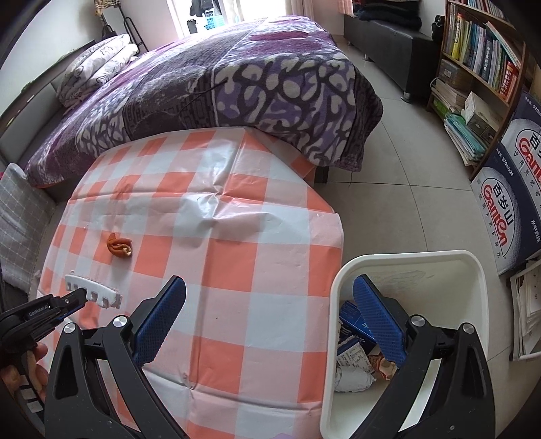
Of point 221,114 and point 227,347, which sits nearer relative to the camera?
point 227,347

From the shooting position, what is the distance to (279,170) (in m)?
0.30

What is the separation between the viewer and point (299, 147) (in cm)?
40.6

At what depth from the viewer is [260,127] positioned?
0.38 meters

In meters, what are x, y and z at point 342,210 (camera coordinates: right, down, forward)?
(0.188, -0.026, 0.530)

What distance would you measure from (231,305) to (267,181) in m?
0.17

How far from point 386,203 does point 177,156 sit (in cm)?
52.9

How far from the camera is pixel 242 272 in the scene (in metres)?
0.21

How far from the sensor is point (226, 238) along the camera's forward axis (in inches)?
9.12

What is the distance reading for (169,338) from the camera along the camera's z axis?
0.18 metres

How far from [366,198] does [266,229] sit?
414 mm

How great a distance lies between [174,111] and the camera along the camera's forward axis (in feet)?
1.21

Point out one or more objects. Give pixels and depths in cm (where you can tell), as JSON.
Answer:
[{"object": "bookshelf", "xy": [479, 60]}, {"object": "white bin", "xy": [473, 270]}, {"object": "purple blanket", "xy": [254, 84], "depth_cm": 32.5}, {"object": "strip", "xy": [98, 290], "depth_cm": 15.2}, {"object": "grey cushion", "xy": [17, 216]}]

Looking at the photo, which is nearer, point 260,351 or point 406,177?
point 260,351

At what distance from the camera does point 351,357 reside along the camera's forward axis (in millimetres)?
301

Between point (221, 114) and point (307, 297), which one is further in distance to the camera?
point (221, 114)

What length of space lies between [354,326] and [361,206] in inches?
12.48

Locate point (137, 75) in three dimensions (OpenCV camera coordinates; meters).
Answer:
(-0.516, -0.560, 0.530)
